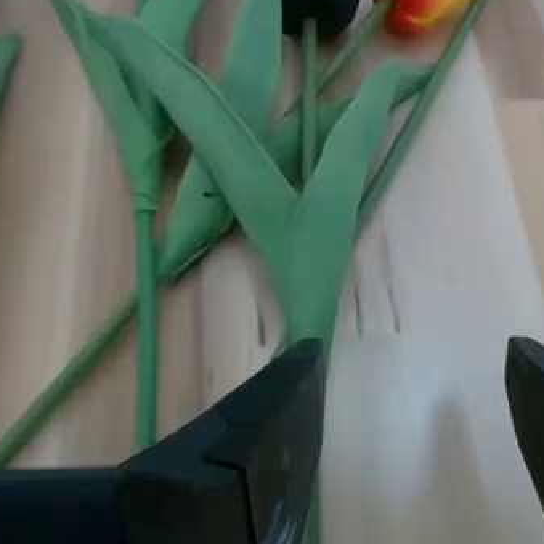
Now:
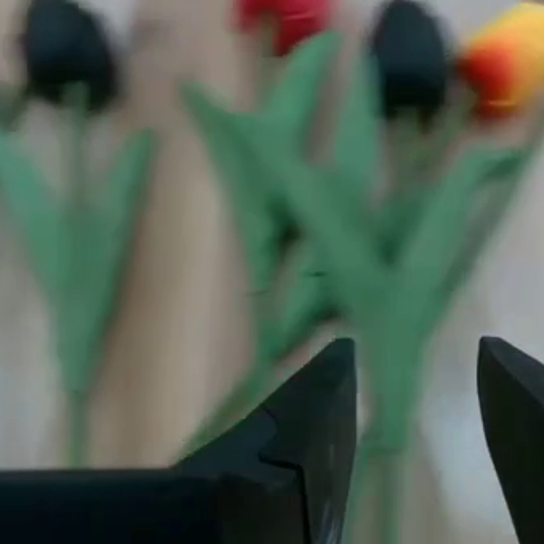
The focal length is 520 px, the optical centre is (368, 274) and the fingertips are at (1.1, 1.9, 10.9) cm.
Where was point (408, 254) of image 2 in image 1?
[314, 173]
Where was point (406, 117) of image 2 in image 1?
[309, 33]
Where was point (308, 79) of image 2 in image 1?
out of view
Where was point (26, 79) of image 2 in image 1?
out of view
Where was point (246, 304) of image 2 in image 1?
[125, 223]
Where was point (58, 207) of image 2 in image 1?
out of view
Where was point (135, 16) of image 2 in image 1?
out of view
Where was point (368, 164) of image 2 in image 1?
[268, 79]
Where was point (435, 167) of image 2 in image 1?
[342, 84]
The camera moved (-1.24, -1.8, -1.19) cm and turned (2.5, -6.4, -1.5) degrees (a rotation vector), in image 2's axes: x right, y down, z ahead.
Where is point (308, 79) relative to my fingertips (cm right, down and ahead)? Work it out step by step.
In image 1: out of view, so can't triangulate
Estimated depth ≈ 19.4 cm
Right of the camera = (x − centre x) × depth ÷ focal length = (308 − 368) × 19.4 ÷ 520 = -2.2 cm
Down from the camera = (y − centre y) × depth ÷ focal length = (79 − 274) × 19.4 ÷ 520 = -7.3 cm
From the fingertips = (right, down, depth) − fingertips = (-2.2, -7.3, 19.4) − (1.1, 1.9, 10.9) = (-3.3, -9.2, 8.5) cm
Between the fingers? no
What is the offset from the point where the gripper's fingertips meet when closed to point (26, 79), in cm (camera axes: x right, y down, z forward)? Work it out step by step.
In image 1: out of view, so can't triangulate
Estimated depth ≈ 18.6 cm
Right of the camera ≈ -12.4 cm
Down from the camera ≈ -7.1 cm
From the fingertips = (right, down, depth) − fingertips = (-12.4, -7.1, 18.6) − (1.1, 1.9, 10.9) = (-13.5, -9.0, 7.7) cm
Between the fingers? no
